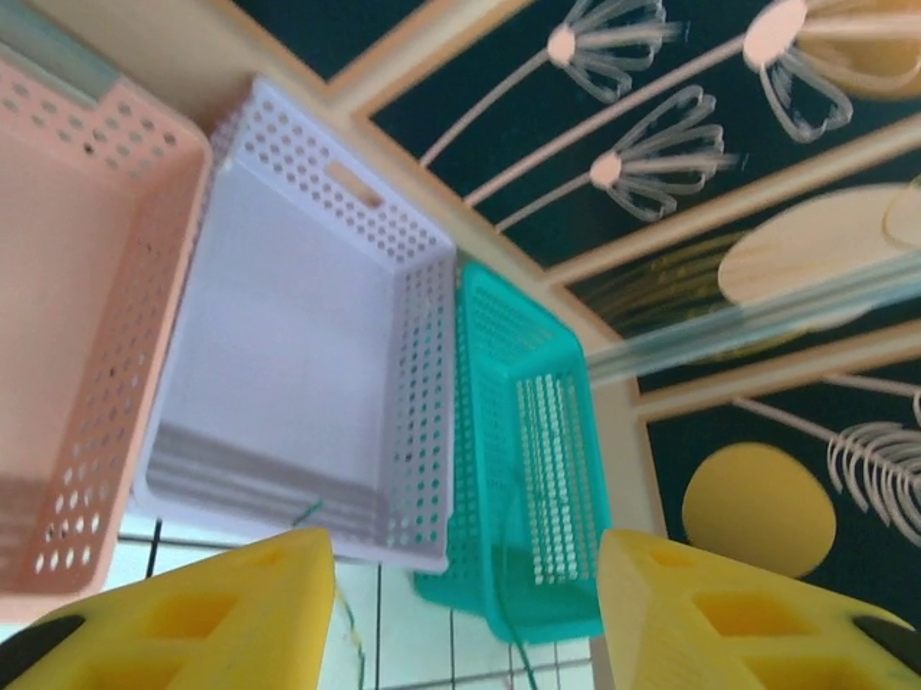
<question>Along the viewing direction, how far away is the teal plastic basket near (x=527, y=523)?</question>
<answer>about 68.6 centimetres</answer>
